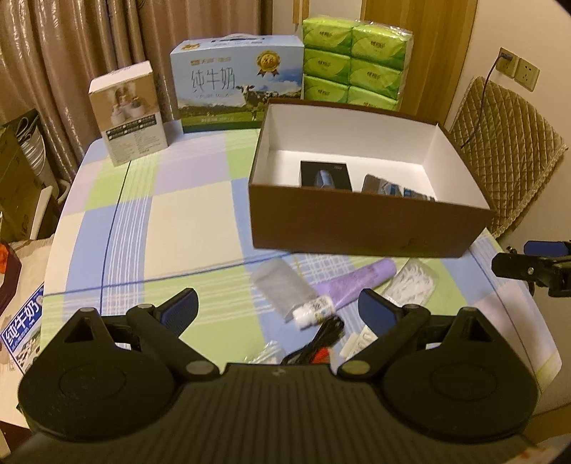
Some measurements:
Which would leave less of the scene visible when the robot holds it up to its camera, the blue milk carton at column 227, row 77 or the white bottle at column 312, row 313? the blue milk carton
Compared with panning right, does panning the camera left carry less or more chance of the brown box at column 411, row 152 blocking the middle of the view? less
